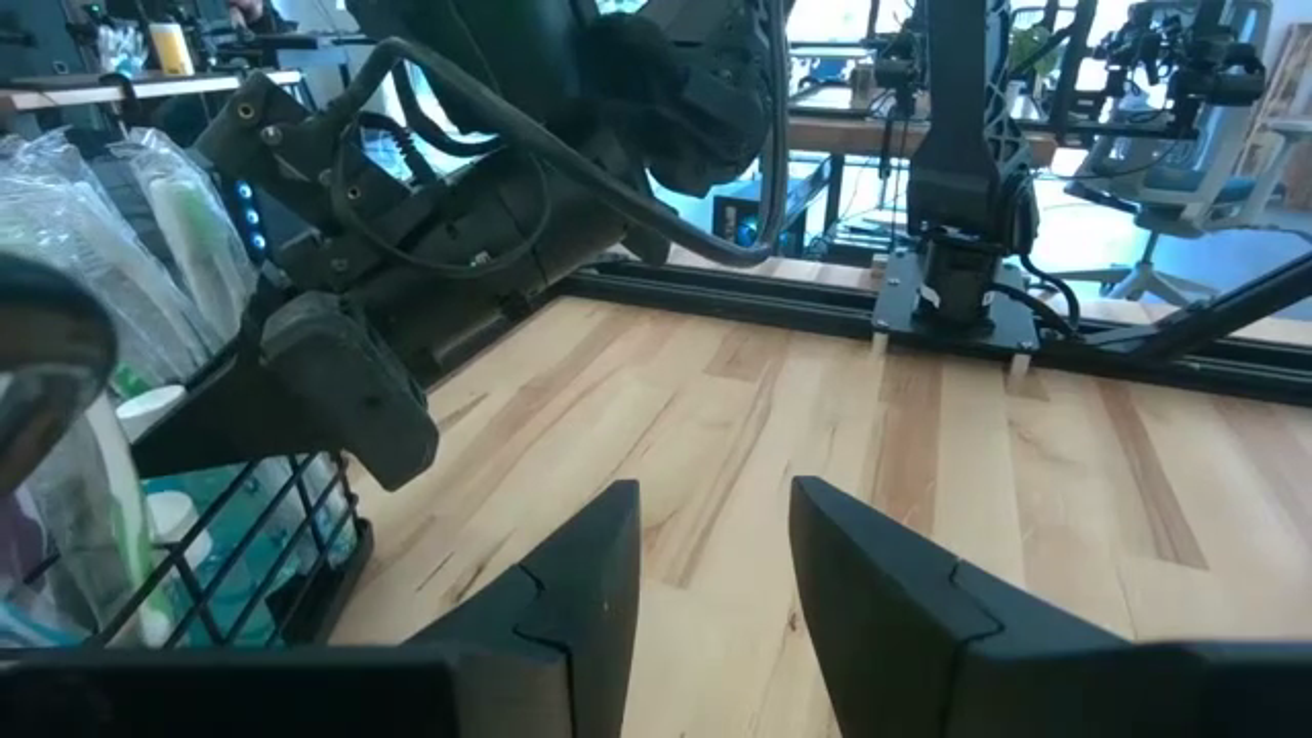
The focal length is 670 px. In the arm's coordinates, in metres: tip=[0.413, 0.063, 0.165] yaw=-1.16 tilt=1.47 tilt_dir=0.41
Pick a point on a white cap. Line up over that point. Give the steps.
White cap: pixel (138, 413)
Spot straight below the gripper: below the picture
Offset right in the picture ≈ -0.192 m
Offset up in the picture ≈ 0.109 m
Picture right, in the arm's axes = (cos(yaw), sin(yaw)) = (cos(-1.16), sin(-1.16)) = (0.399, -0.917)
Picture up, in the arm's axes = (-sin(yaw), cos(yaw)) = (0.917, 0.399)
Move = offset right * picture right + offset up * picture up = -0.192 * (0.399, -0.917) + 0.109 * (0.917, 0.399) = (0.023, 0.220) m
Goal = tip + move = (0.413, 0.063) + (0.023, 0.220) = (0.436, 0.283) m
Length of the move = sqrt(0.023^2 + 0.220^2) = 0.221 m
Lined up already (within 0.02 m)? 0.221 >= 0.02, so no
